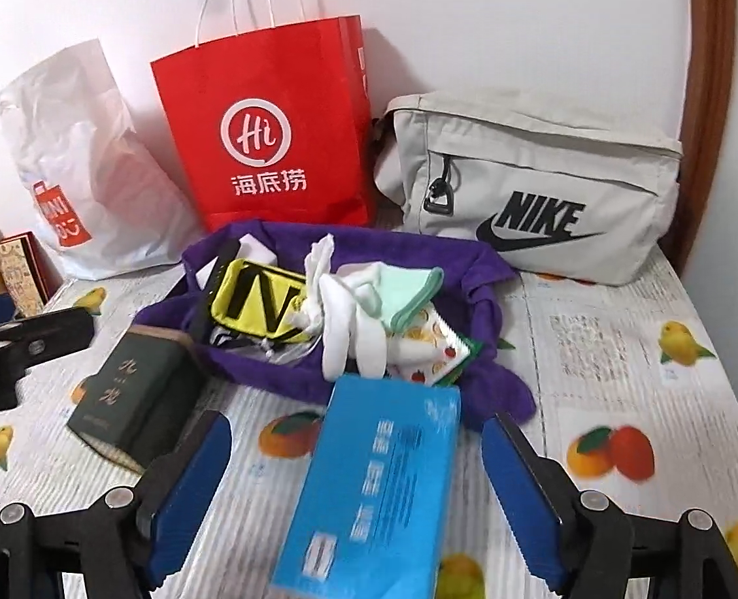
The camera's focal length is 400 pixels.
[INFO] the spot at <267, 449> depth value: 30.2 cm
[INFO] straight-line distance the blue tissue pack near <370, 488> to the spot at <267, 449>: 12.1 cm
[INFO] camera range to the blue tissue pack near <370, 488>: 21.5 cm
